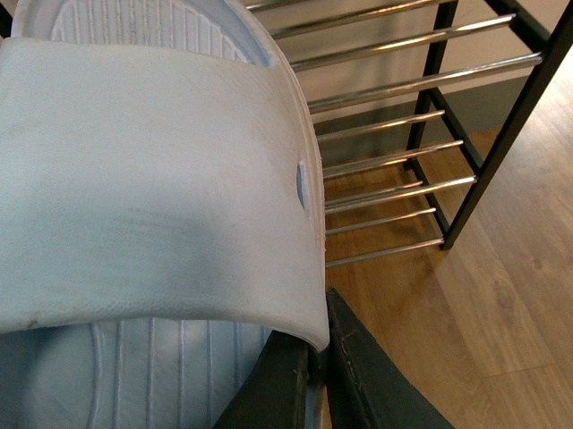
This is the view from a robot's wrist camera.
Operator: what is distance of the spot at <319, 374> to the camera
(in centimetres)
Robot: 8.1 centimetres
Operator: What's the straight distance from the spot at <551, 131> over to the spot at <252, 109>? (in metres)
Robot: 0.765 metres
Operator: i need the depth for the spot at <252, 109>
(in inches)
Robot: 3.4 inches
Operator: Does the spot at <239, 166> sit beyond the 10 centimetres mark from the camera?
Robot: no
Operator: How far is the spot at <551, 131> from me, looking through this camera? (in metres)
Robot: 0.652 metres
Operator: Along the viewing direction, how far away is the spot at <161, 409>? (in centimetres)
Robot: 9.7 centimetres
